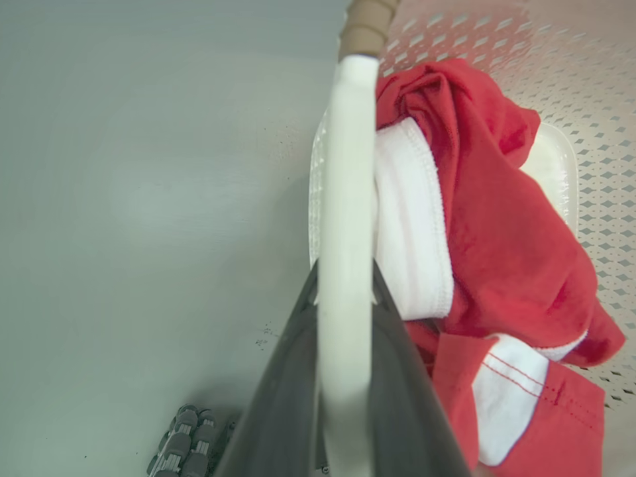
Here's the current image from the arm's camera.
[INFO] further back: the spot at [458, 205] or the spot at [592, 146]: the spot at [592, 146]
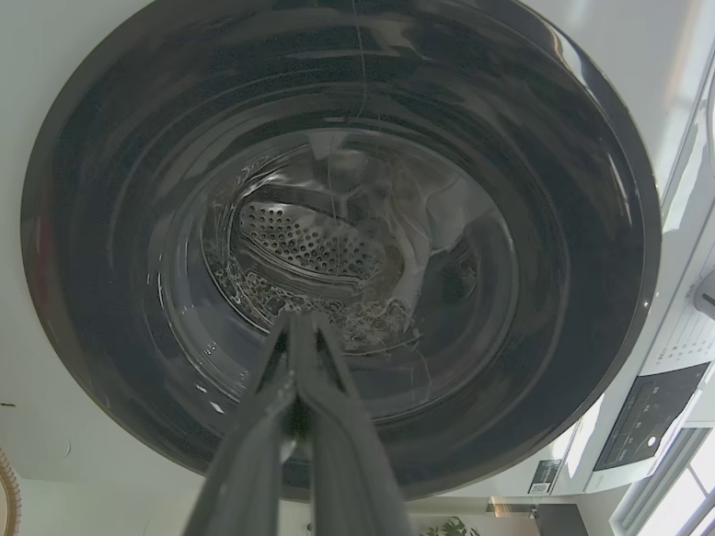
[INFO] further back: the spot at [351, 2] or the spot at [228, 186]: the spot at [228, 186]
